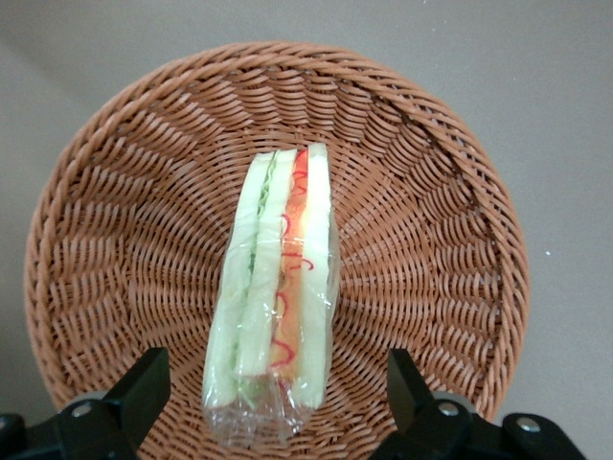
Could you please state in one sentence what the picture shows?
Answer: The picture shows a plastic-wrapped item resembling a sandwich lying in a round woven basket, with black gripper fingers visible at the bottom edge.
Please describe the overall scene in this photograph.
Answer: A round, brown woven basket rests on a plain grey surface and holds what appears to be a sandwich in clear plastic wrapping. The wrapped item shows pale layers with green and orange filling and red squiggles. Two black gripper fingers enter the view from the lower left and lower right corners.
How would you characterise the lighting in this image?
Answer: Soft and fairly even.
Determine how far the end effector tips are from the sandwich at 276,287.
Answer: Close to 3.0 centimetres.
